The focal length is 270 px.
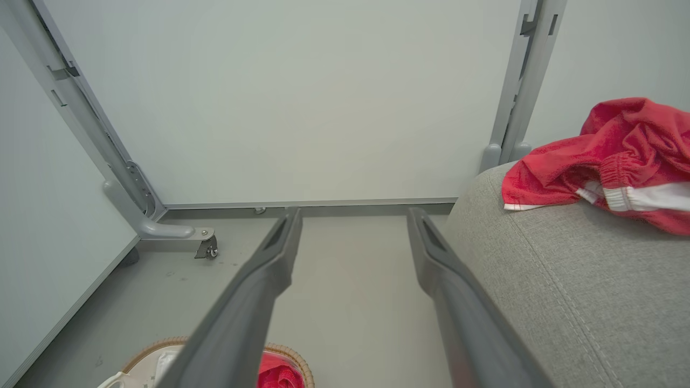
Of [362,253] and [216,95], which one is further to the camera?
[362,253]

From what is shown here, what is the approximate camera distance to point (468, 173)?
0.672 metres

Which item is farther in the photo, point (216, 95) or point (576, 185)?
point (216, 95)

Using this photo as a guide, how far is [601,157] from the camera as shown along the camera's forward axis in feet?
0.795

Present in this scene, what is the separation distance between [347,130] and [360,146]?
5.2 centimetres

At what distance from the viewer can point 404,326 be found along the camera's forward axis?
525mm

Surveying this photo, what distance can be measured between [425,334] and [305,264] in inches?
12.68

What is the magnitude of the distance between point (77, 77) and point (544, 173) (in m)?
0.924

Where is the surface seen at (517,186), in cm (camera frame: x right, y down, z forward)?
(20.4, -0.8, 30.8)

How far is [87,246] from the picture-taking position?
567mm

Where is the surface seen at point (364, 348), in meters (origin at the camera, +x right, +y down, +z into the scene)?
(0.039, 0.299, 0.499)

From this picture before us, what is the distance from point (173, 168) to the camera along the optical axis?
72.7 centimetres

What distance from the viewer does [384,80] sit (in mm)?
556

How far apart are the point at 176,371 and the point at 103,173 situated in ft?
2.547

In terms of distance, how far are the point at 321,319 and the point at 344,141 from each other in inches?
15.99

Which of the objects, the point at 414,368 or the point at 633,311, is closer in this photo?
the point at 633,311

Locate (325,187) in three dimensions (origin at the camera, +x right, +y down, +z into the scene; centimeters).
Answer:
(-5.3, -1.5, 73.0)

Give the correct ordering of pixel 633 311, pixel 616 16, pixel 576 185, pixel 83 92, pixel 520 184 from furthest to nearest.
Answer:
1. pixel 83 92
2. pixel 616 16
3. pixel 520 184
4. pixel 576 185
5. pixel 633 311

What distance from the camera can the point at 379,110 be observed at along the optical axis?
595 mm

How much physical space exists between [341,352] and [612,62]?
78.4cm

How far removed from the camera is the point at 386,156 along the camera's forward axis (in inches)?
26.00

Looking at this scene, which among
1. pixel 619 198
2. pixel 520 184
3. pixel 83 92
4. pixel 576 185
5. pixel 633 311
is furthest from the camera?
pixel 83 92

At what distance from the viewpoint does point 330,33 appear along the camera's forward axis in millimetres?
512
